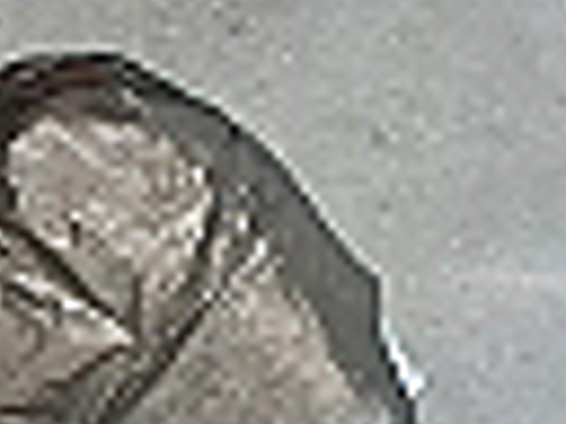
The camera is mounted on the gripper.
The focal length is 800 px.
Q: Which sits in front relative to the camera, the point at (13, 304) or the point at (287, 278)?
A: the point at (13, 304)
Q: what is distance of the crumpled black plastic trash bag seen at (145, 322) to the camera
(in cm)
A: 43.9 centimetres
Q: Measure the point at (420, 110) to the point at (446, 128), straight line. (in cm)
A: 4.6 centimetres
Q: Which is further into the scene, the point at (420, 110) or the point at (384, 375)?
A: the point at (420, 110)
Q: From where the camera stands, is the point at (75, 154) or the point at (446, 128) closer?
A: the point at (75, 154)
Q: How far do you reckon the point at (287, 278) is from the crumpled black plastic trash bag seen at (145, 322)? (in cm)
A: 9.3 centimetres
Q: How much distance lies between the point at (384, 375) and the point at (13, 304), point to point? (in cm)
A: 22.9 centimetres
Q: What's the depth of the point at (331, 393) in this frame? (in cm)
A: 47.2 centimetres
